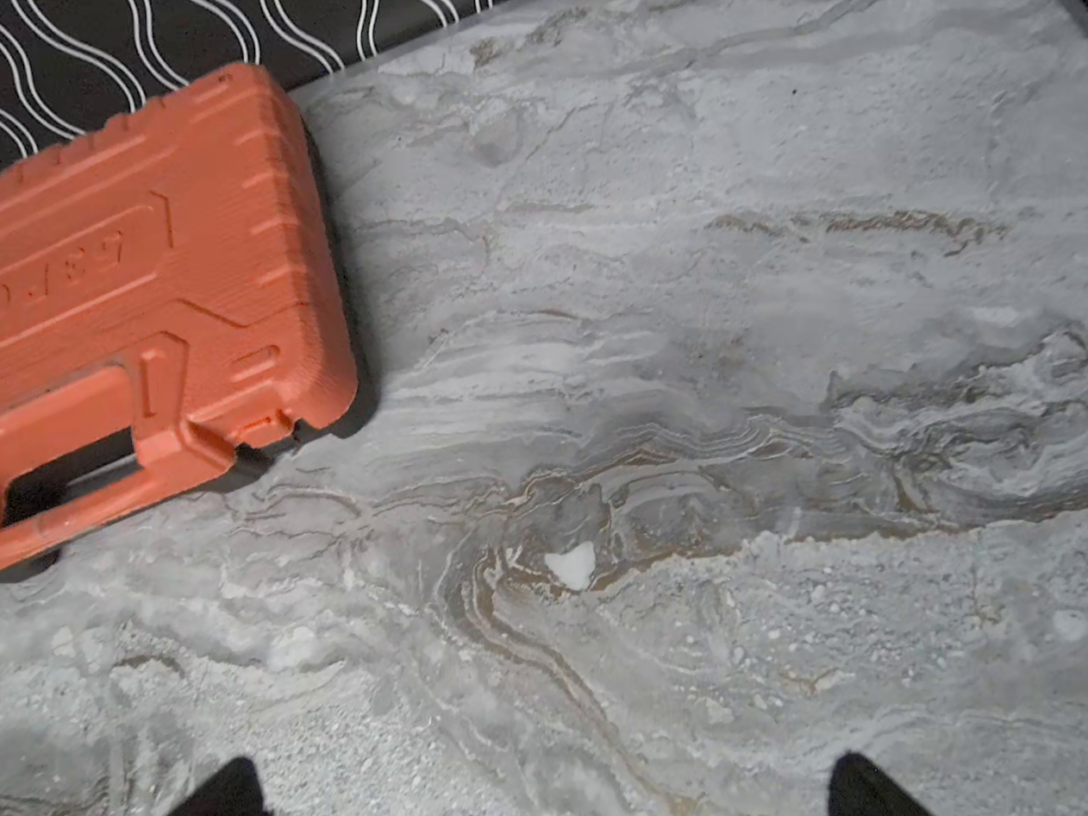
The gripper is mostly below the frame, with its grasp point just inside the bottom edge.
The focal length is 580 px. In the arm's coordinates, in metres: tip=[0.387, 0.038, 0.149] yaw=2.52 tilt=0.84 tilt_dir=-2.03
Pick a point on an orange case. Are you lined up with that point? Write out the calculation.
Orange case: at (62, 317)
Going straight down, the gripper lands at: (616, 739)
Offset right in the picture ≈ -0.242 m
Offset up in the picture ≈ 0.163 m
Picture right, in the arm's axes = (cos(yaw), sin(yaw)) = (cos(2.52), sin(2.52)) = (-0.813, 0.582)
Picture up, in the arm's axes = (-sin(yaw), cos(yaw)) = (-0.582, -0.813)
Move = offset right · picture right + offset up · picture up = -0.242 · (-0.813, 0.582) + 0.163 · (-0.582, -0.813) = (0.102, -0.273) m
Goal = tip + move = (0.387, 0.038) + (0.102, -0.273) = (0.489, -0.235) m
Distance to move = √(0.102² + (-0.273)²) = 0.291 m
Lined up (within 0.02 m)? 0.291 ≥ 0.02, so no
